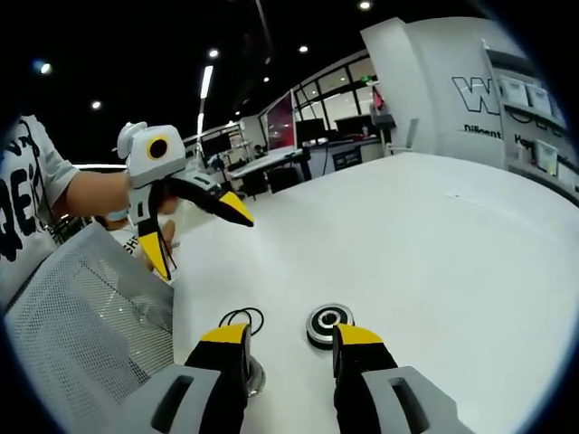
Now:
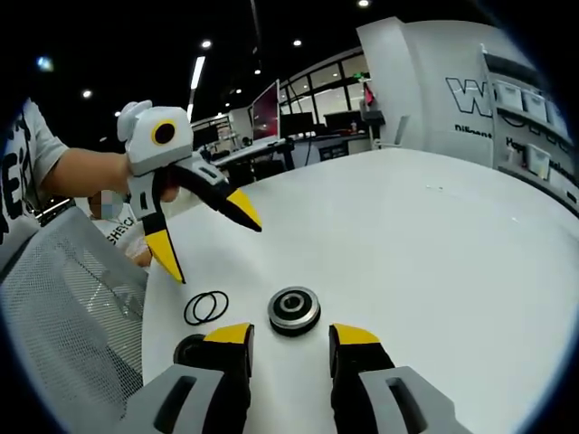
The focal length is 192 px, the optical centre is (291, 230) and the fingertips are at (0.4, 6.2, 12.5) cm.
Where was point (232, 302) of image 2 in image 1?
[267, 318]
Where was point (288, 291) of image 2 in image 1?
[325, 308]
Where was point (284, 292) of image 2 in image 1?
[321, 309]
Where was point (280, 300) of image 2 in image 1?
[317, 317]
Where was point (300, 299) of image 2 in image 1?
[337, 316]
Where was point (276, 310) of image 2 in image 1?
[314, 326]
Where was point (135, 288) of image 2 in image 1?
[154, 299]
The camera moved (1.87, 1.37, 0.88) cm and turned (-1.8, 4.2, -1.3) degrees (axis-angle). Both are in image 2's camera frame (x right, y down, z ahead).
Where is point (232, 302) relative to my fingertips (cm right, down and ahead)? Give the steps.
In image 1: (267, 318)
Lens distortion: too large to triangulate
Depth by eye ≈ 18.3 cm
Right of the camera ≈ -6.0 cm
Down from the camera ≈ 7.5 cm
From the fingertips = (right, down, depth) − fingertips = (-6.0, 7.5, 18.3) − (0.4, 6.2, 12.5) = (-6.4, 1.3, 5.8) cm
Between the fingers? no
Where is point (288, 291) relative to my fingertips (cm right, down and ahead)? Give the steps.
In image 1: (325, 308)
Lens distortion: too large to triangulate
Depth by eye ≈ 16.1 cm
Right of the camera ≈ -0.3 cm
Down from the camera ≈ 5.3 cm
From the fingertips = (right, down, depth) − fingertips = (-0.3, 5.3, 16.1) − (0.4, 6.2, 12.5) = (-0.7, -0.9, 3.6) cm
Between the fingers? no
